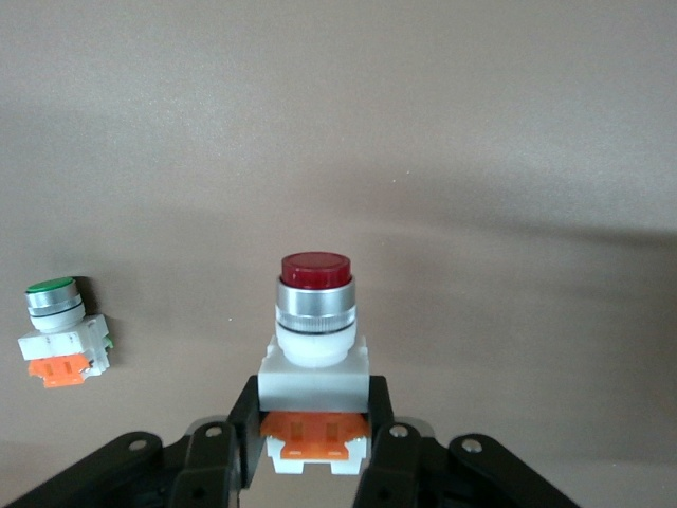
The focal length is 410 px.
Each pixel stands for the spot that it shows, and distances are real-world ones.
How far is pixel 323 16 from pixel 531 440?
1.030 ft

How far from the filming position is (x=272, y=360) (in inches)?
5.58

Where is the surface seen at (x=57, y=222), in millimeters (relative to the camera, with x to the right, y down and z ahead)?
(-176, -22, 252)

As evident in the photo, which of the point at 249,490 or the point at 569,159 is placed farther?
the point at 249,490

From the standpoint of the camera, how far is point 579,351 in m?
0.280

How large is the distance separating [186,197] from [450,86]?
0.170 m

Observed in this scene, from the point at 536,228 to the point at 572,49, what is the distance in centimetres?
10.4

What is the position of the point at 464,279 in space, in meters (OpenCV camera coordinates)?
(0.080, 0.014, 0.266)

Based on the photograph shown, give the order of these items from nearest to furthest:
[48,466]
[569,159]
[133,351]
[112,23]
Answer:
1. [112,23]
2. [569,159]
3. [133,351]
4. [48,466]

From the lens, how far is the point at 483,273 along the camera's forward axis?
0.869 ft

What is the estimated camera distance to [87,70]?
0.758 ft

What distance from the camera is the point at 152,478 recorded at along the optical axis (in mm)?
105

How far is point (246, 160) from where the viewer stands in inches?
9.64

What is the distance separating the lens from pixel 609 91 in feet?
0.783

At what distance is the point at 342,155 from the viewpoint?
0.805ft

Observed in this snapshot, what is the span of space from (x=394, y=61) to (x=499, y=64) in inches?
2.40

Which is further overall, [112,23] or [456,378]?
[456,378]
